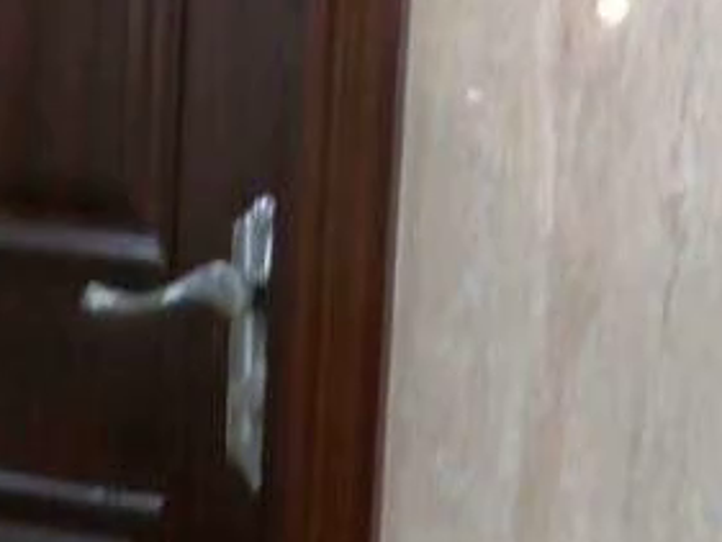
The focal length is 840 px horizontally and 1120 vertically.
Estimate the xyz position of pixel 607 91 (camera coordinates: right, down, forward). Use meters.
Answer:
(0.126, -0.069, 0.417)

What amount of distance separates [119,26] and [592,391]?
1.209ft

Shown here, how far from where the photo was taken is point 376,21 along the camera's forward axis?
43.2 centimetres

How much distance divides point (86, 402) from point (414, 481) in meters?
0.26

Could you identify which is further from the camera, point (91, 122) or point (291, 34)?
point (91, 122)

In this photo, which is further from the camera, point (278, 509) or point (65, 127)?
point (65, 127)

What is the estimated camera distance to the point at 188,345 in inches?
22.68

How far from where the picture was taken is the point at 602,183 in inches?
16.38

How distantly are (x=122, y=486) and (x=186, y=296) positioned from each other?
12.1cm

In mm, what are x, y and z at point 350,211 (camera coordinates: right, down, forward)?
(-3, -22, 431)

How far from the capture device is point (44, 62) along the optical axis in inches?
24.40

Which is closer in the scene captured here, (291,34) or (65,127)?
(291,34)

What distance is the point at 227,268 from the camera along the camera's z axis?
54.2 centimetres

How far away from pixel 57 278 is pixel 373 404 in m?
0.28

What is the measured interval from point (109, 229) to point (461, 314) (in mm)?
272

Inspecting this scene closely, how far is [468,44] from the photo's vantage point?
17.36 inches

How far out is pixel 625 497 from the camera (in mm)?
406

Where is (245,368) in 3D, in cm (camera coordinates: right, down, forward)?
(-7.0, 4.7, 55.2)

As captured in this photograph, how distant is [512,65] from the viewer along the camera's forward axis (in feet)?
1.42

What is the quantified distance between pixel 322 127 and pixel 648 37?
6.62 inches

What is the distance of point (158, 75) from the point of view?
1.949 feet
